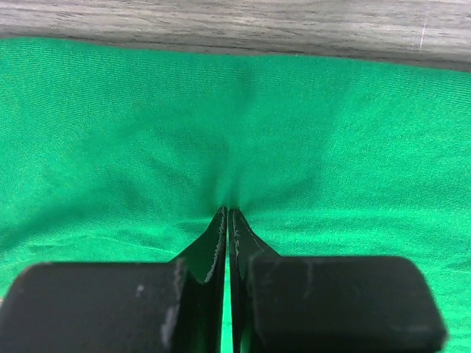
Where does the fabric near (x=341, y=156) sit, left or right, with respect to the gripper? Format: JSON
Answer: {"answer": "right"}
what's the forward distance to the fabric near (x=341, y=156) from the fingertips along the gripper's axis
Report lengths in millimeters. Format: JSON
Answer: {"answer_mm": 6}
